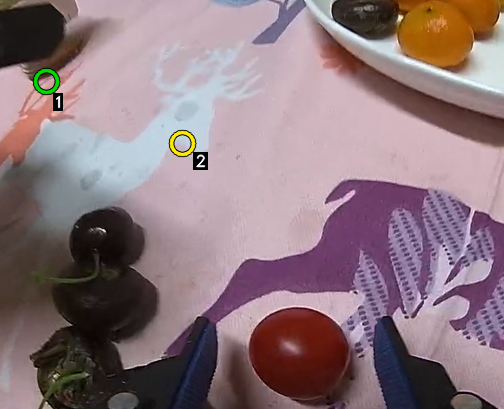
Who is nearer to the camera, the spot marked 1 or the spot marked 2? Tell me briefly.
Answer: The spot marked 2 is nearer the lens.
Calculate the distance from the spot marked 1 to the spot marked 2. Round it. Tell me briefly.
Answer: That's roughly 18cm.
